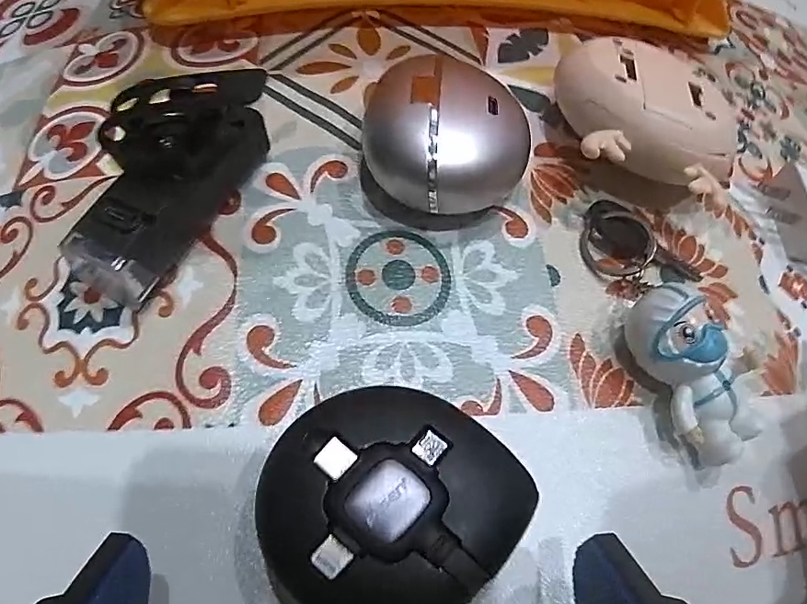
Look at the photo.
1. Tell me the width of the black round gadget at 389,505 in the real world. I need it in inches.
2.0
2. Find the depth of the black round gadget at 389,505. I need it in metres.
0.110
